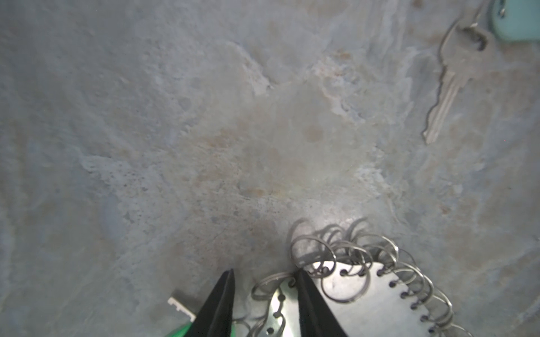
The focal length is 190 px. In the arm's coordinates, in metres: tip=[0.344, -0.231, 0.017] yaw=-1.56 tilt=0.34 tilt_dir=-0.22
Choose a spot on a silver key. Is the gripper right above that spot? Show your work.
Silver key: pixel (464, 65)
Going straight down, the gripper lands at: (266, 274)
Gap right in the picture ≈ 0.093 m
Gap up in the picture ≈ 0.098 m
Picture right, in the arm's axes = (cos(yaw), sin(yaw)) = (cos(-1.56), sin(-1.56)) = (0.011, -1.000)
Picture up, in the arm's axes = (-sin(yaw), cos(yaw)) = (1.000, 0.011)
Move = gap right · picture right + gap up · picture up = 0.093 · (0.011, -1.000) + 0.098 · (1.000, 0.011) = (0.099, -0.092) m
New position = tip + move = (0.344, -0.231) + (0.099, -0.092) = (0.443, -0.323) m
Length of the move = √(0.099² + (-0.092)²) = 0.135 m
Lined up (within 0.02 m)? 0.135 ≥ 0.02, so no
